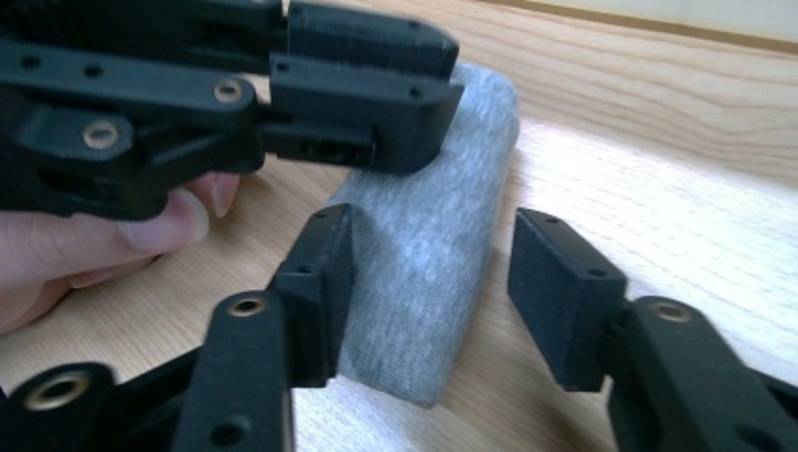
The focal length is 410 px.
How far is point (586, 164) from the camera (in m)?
0.117
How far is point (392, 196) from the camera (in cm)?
9.4
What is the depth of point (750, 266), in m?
0.094
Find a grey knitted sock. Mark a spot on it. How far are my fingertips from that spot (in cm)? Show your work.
Where the fingertips would meet: at (430, 249), depth ~ 11.2 cm
Grey knitted sock: at (424, 211), depth ~ 9.0 cm
Forward = object depth - fingertip depth = 9.0 - 11.2 = -2.2 cm
Right of the fingertips ~ -0.3 cm
Down from the fingertips ~ -1.0 cm
Distance = sqrt(forward**2 + right**2 + down**2) = sqrt((-2.2)**2 + (-0.3)**2 + (-1.0)**2) = 2.4 cm
